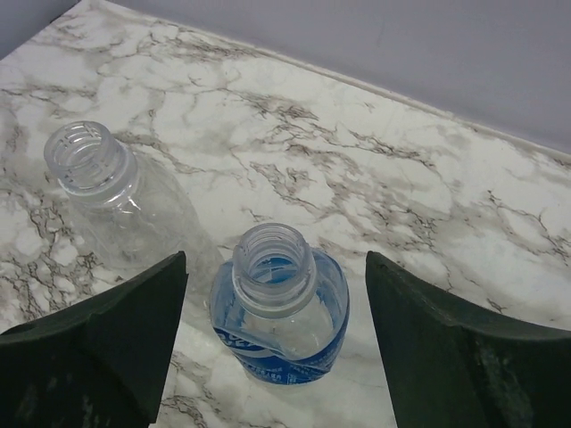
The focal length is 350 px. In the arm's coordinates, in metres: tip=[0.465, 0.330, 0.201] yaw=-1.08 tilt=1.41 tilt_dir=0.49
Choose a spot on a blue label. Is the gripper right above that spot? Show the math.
Blue label: at (270, 367)
Where the gripper would land: (274, 262)
Error right in the image ≈ -0.004 m
Error up in the image ≈ -0.037 m
Image right, in the arm's axes = (cos(yaw), sin(yaw)) = (cos(-1.08), sin(-1.08)) = (0.471, -0.882)
Image up, in the arm's axes = (-sin(yaw), cos(yaw)) = (0.882, 0.471)
Move = error right × image right + error up × image up = -0.004 × (0.471, -0.882) + (-0.037) × (0.882, 0.471) = (-0.035, -0.014) m
Target = tip + move = (0.465, 0.330) + (-0.035, -0.014) = (0.430, 0.316) m
Distance to move = √((-0.035)² + (-0.014)²) = 0.038 m
Lined up (within 0.02 m)? 0.038 ≥ 0.02, so no
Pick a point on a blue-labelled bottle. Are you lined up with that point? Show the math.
Blue-labelled bottle: at (280, 296)
Where the gripper would land: (274, 262)
Error right in the image ≈ 0.003 m
Error up in the image ≈ -0.020 m
Image right, in the arm's axes = (cos(yaw), sin(yaw)) = (cos(-1.08), sin(-1.08)) = (0.471, -0.882)
Image up, in the arm's axes = (-sin(yaw), cos(yaw)) = (0.882, 0.471)
Move = error right × image right + error up × image up = 0.003 × (0.471, -0.882) + (-0.020) × (0.882, 0.471) = (-0.016, -0.012) m
Target = tip + move = (0.465, 0.330) + (-0.016, -0.012) = (0.449, 0.318) m
Distance to move = √((-0.016)² + (-0.012)²) = 0.02000 m
Lined up (within 0.02 m)? 0.02000 ≥ 0.02, so no
